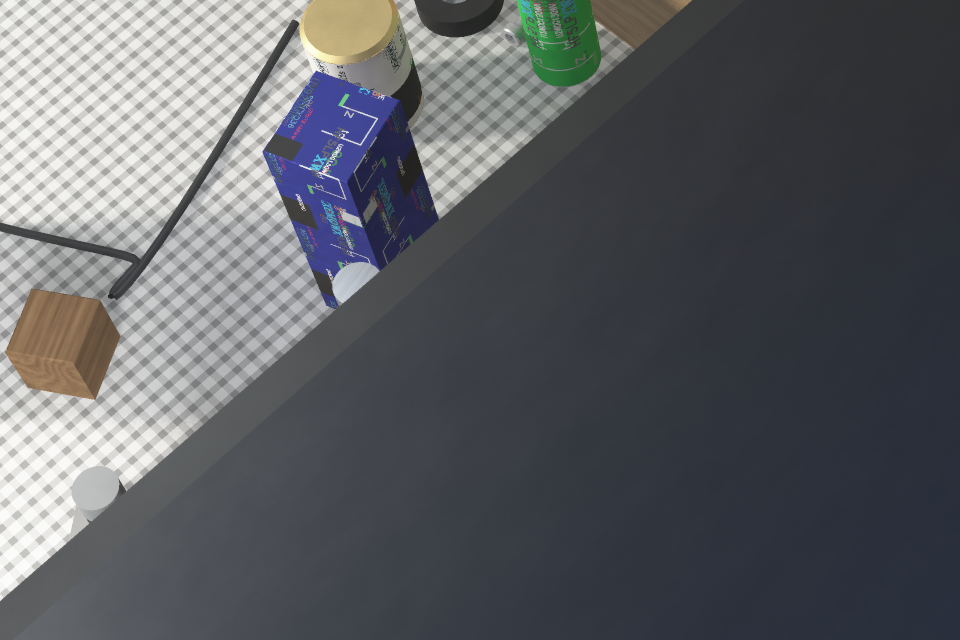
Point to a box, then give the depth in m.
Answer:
(349, 178), 1.630 m

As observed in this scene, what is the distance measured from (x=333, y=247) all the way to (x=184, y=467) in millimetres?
588

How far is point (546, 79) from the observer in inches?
74.11

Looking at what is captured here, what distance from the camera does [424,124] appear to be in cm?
189.2

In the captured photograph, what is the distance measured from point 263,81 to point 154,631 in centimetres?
80.4

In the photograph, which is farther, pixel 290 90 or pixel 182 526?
pixel 290 90

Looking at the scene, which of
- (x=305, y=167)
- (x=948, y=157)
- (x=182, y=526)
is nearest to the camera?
(x=182, y=526)

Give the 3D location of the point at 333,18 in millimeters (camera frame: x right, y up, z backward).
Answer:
(-107, 220, -1818)

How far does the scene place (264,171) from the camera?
1.894 m

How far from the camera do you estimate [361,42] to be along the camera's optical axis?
1.802 m

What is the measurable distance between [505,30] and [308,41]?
0.173 meters

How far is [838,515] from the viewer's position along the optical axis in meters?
1.774

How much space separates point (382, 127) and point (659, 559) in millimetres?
338

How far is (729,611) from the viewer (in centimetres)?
173.6

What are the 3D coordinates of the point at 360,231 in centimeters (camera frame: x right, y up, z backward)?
(-8.1, 6.0, -168.2)

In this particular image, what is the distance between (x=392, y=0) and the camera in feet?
5.975

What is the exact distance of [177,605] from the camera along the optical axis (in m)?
1.204

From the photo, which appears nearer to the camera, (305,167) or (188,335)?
(305,167)
